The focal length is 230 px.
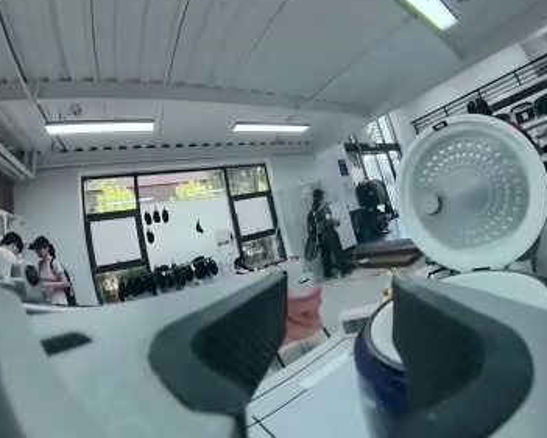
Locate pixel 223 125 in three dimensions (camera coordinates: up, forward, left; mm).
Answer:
(1441, 3611, 838)

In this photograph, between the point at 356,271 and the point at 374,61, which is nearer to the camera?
the point at 374,61

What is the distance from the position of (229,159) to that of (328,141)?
6.679 feet

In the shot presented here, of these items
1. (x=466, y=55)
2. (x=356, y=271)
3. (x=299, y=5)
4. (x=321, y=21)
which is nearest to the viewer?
(x=299, y=5)

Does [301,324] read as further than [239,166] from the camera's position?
No

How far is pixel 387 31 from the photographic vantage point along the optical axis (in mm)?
1786

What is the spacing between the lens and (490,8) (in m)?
1.211

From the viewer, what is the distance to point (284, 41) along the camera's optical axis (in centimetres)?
190.2

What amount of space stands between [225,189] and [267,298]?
4703 millimetres

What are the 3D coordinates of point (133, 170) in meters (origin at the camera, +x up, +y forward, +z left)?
(0.719, 3.913, 2.435)

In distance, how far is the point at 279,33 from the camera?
1.791 m

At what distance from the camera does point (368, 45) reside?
6.647 ft

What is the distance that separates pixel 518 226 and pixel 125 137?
4268 millimetres

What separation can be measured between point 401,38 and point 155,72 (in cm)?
274.6

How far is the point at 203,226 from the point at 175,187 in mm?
857

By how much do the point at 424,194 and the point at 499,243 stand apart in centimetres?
16.0

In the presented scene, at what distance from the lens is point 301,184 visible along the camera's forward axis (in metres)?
4.834

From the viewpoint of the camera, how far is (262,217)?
16.017 ft

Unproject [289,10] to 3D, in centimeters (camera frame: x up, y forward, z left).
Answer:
(172.8, 150.8, -3.2)

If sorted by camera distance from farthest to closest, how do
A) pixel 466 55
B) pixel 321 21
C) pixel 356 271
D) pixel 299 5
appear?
pixel 356 271 > pixel 466 55 > pixel 321 21 > pixel 299 5

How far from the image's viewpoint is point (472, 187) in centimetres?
29.6

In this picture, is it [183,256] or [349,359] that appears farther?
[183,256]

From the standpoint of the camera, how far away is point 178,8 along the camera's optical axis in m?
1.378
